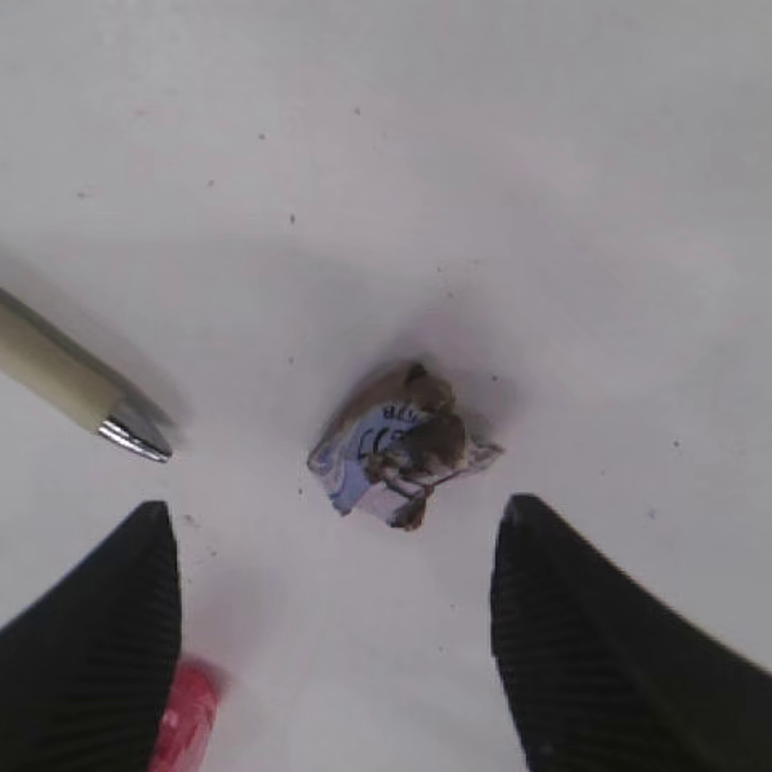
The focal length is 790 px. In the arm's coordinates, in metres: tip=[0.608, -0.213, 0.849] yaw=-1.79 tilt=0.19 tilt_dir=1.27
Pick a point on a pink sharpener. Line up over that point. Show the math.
Pink sharpener: at (187, 718)
Where the gripper would land: (358, 420)
Error right in the picture ≈ -0.040 m
Error up in the picture ≈ -0.084 m
Picture right, in the arm's axes = (cos(yaw), sin(yaw)) = (cos(-1.79), sin(-1.79)) = (-0.217, -0.976)
Picture up, in the arm's axes = (-sin(yaw), cos(yaw)) = (0.976, -0.217)
Move = error right × picture right + error up × picture up = -0.040 × (-0.217, -0.976) + (-0.084) × (0.976, -0.217) = (-0.073, 0.057) m
Goal = tip + move = (0.608, -0.213) + (-0.073, 0.057) = (0.535, -0.156) m
Distance to move = √((-0.073)² + 0.057²) = 0.093 m
Lined up already (within 0.02 m)? 0.093 ≥ 0.02, so no
